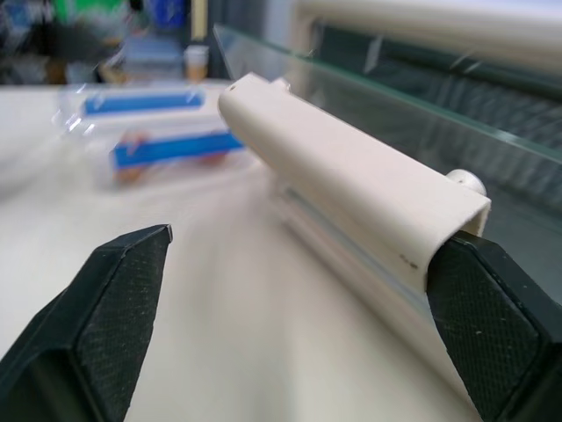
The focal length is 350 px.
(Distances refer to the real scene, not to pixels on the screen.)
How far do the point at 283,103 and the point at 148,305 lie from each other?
9.5cm

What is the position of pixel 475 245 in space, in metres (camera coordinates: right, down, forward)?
(0.043, 0.008, 0.074)

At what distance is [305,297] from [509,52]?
7.54 inches

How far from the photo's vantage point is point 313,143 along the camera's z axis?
11.7cm

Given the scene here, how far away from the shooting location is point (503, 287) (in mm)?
64

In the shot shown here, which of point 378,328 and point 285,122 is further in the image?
point 378,328

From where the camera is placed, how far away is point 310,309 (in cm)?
25.0

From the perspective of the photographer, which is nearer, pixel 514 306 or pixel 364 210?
pixel 514 306

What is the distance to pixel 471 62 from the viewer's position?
0.165m

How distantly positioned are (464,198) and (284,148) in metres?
0.061

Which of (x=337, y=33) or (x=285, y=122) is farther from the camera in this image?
(x=337, y=33)

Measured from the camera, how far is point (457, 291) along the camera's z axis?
75 mm

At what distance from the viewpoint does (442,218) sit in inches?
3.30

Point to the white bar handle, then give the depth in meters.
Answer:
(342, 177), 0.103 meters

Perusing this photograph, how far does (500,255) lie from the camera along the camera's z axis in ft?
0.235

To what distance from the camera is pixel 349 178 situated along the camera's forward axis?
102mm

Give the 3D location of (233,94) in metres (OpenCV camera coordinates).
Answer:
(-0.019, -0.052, 0.156)

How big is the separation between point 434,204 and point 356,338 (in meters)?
0.168
